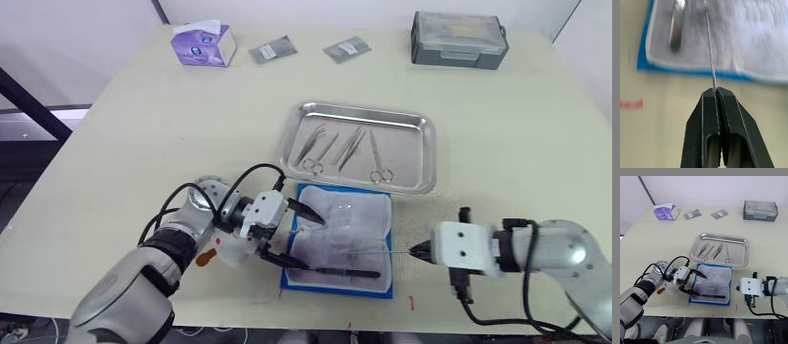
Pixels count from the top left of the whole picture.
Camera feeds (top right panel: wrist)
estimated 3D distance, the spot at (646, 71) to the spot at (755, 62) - 4.7 in
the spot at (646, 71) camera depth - 5.2 in
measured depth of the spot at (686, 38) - 5.6 in
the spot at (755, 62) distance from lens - 6.1 in
